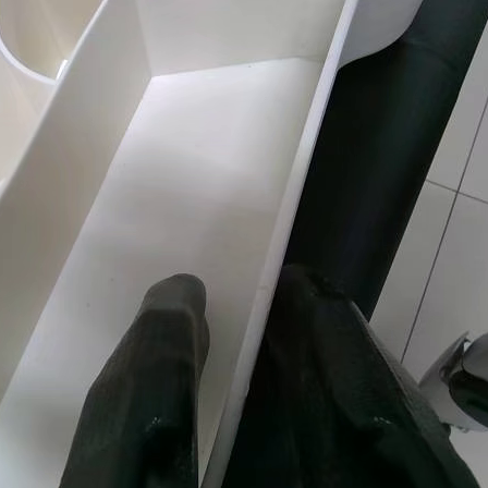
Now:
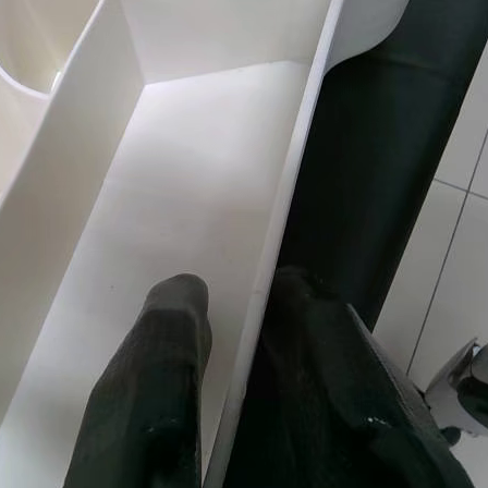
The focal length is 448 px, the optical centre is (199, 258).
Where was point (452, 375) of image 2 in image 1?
[444, 369]
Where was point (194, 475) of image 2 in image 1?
on the gripper
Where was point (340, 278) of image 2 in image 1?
[337, 259]
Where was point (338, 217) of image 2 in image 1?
[335, 200]
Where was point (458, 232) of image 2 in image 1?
[448, 231]
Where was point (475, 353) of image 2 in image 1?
[466, 348]
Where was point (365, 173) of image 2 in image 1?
[362, 158]
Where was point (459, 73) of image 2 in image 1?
[453, 63]
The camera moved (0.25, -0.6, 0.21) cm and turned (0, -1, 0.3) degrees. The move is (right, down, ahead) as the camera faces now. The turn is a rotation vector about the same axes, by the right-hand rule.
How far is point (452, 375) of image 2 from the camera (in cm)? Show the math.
Same point in image 1: (444, 369)
Lens distortion: small
Without the rotation = (444, 369) rotated by (0, 1, -0.3) degrees = (455, 369)
Disparity in y = 369 - 375 = -6 px, too small to triangulate
Estimated depth ≈ 44.9 cm
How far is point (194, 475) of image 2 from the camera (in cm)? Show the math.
Same point in image 1: it moves with the camera, so can't triangulate
Estimated depth ≈ 6.4 cm
